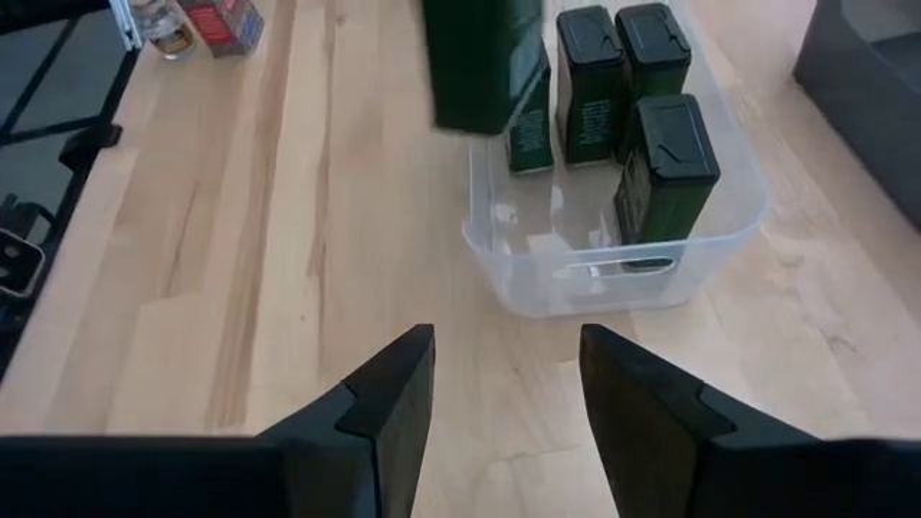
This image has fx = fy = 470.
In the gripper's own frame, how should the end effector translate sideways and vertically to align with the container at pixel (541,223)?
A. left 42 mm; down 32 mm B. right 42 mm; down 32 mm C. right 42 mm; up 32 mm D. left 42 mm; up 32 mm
B
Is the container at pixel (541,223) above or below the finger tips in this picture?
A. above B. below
A
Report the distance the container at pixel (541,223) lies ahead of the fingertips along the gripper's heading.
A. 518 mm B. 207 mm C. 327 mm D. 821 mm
B
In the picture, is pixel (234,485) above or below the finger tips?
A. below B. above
A
